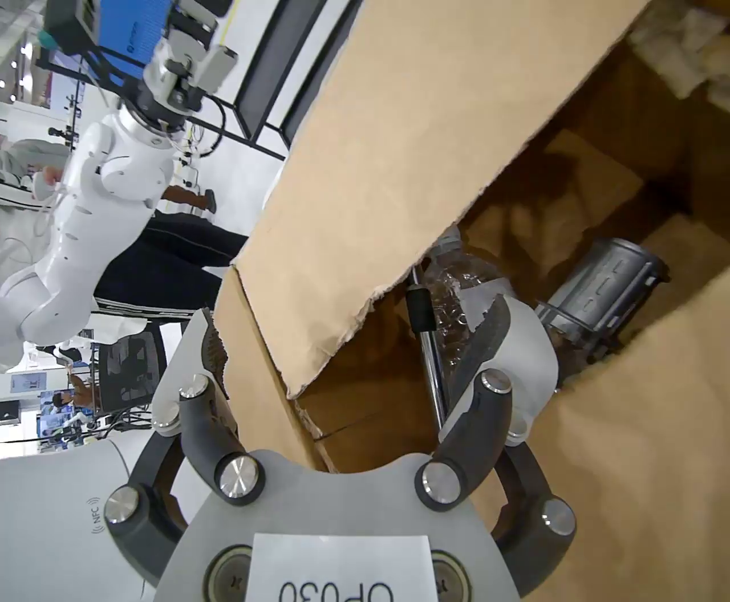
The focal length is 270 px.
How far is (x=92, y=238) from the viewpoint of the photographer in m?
0.403

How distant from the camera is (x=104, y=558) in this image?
10.93 inches

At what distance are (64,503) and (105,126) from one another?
0.446 m

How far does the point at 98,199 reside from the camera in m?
0.363

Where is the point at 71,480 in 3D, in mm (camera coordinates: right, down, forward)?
(-332, 225, 315)

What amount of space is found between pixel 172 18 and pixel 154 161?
0.156m

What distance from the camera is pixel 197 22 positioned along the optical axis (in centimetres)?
26.3

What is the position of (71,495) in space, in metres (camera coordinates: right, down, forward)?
(-0.321, 0.235, 0.302)

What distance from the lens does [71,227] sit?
377mm

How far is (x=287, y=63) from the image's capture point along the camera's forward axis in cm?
97.7

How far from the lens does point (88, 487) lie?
316 millimetres

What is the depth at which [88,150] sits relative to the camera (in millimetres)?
319
